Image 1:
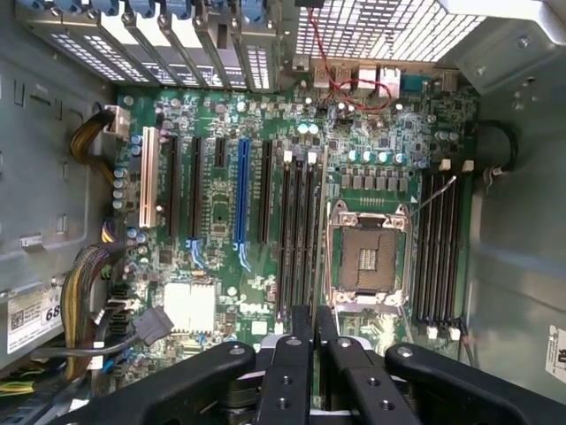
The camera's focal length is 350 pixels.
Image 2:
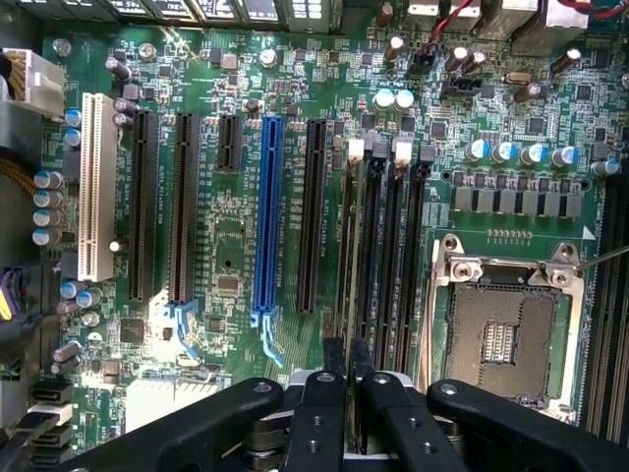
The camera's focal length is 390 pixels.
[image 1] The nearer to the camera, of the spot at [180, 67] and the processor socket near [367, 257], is the spot at [180, 67].
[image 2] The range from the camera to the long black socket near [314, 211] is 182 millimetres.
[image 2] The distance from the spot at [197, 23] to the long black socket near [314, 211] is 105 millimetres.
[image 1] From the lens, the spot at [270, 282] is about 313 millimetres away.
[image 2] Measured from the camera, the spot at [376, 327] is 187 millimetres away.
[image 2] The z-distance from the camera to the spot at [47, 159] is 186 millimetres.
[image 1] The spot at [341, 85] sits 263 millimetres from the camera.
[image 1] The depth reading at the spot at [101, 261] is 236 millimetres.
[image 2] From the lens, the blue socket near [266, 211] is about 179 millimetres away.
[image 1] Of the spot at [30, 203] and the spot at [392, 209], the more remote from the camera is the spot at [392, 209].
